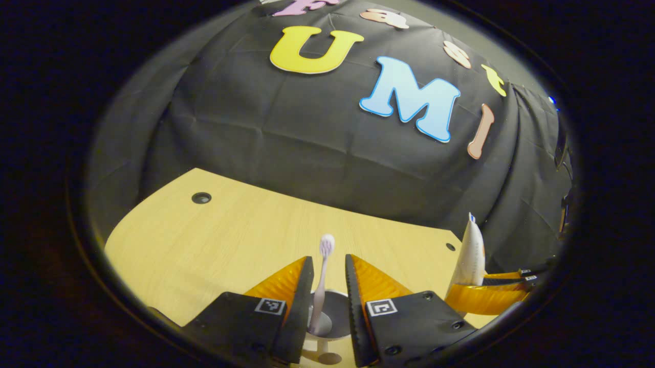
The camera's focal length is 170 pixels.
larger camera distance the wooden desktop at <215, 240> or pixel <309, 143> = pixel <309, 143>
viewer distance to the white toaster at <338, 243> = not visible
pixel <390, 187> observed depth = 0.643 m
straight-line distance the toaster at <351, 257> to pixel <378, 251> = not in the image
